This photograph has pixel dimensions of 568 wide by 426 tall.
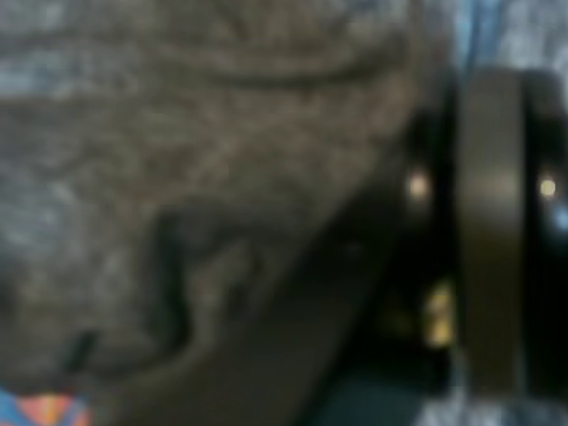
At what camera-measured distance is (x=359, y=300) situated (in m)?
0.077

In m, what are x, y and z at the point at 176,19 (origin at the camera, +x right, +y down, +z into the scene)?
(-0.026, -0.050, 0.212)

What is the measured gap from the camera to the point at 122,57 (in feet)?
0.713

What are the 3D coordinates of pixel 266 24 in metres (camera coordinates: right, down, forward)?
(-0.003, -0.047, 0.199)

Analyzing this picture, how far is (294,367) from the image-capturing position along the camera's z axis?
70mm

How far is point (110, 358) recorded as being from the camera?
8.32 inches

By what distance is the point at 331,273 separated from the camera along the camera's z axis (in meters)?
0.082

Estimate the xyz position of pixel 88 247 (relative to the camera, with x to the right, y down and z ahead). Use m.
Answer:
(-0.045, 0.008, 0.211)

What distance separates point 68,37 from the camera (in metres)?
0.224

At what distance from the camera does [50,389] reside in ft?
0.727

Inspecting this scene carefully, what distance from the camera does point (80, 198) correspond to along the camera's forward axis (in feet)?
0.700

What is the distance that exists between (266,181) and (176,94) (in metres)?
0.035

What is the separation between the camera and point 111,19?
219mm
